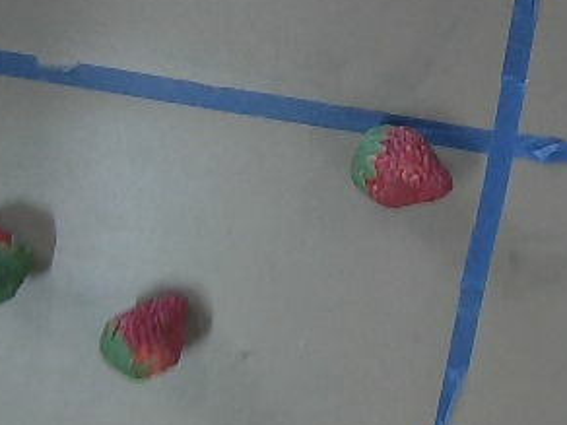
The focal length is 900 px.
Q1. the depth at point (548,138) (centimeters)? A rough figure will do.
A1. Approx. 35 centimeters

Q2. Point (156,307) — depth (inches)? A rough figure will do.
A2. Approx. 15 inches

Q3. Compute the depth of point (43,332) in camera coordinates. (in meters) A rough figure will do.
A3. Approx. 0.41 meters

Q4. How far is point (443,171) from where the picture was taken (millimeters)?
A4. Approx. 340 millimeters

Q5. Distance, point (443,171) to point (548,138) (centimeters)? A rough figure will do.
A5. Approx. 5 centimeters

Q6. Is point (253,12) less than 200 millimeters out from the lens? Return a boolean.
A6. False

